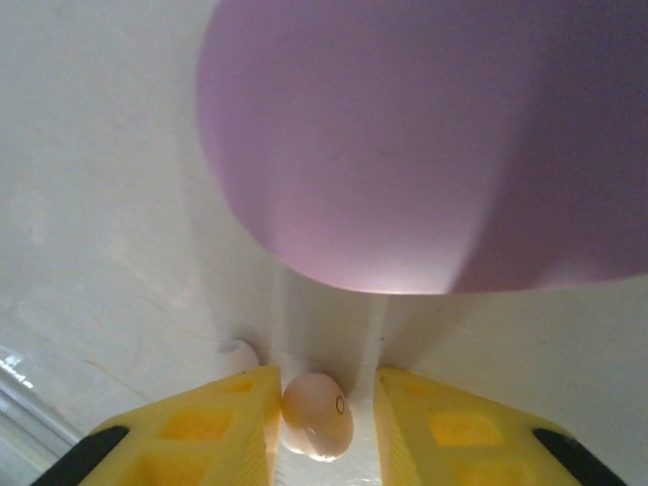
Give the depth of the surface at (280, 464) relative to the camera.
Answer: 0.129 m.
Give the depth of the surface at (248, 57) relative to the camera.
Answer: 0.042 m.
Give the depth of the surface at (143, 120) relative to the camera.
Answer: 0.084 m.
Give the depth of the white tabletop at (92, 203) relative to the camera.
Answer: 0.103 m.
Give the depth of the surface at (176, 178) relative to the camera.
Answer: 0.088 m.
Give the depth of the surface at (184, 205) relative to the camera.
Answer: 0.090 m.
